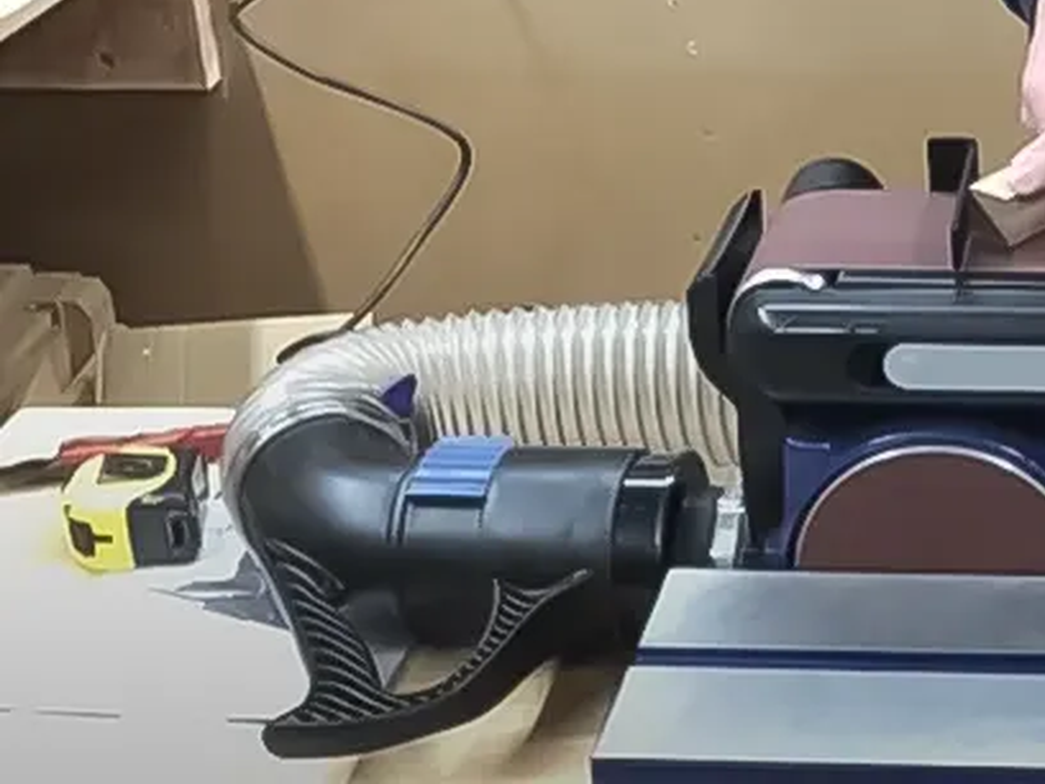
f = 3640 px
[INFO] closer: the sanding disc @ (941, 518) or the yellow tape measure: sanding disc
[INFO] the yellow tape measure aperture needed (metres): 0.07
